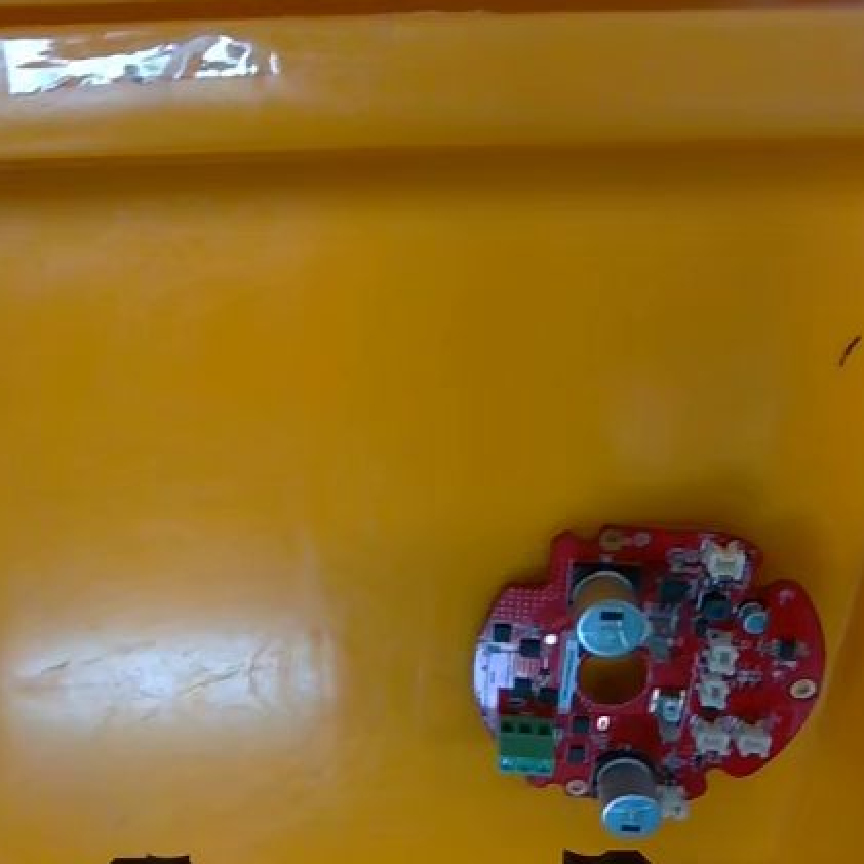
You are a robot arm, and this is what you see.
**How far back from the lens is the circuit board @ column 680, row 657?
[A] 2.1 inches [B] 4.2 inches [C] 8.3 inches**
[C] 8.3 inches

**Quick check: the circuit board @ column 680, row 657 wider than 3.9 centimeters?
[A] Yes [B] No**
[A] Yes

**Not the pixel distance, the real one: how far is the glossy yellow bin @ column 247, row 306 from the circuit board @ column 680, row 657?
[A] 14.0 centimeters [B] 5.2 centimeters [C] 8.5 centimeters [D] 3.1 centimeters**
[A] 14.0 centimeters

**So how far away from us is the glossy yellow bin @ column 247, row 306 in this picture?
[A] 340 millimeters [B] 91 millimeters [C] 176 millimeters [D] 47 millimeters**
[C] 176 millimeters

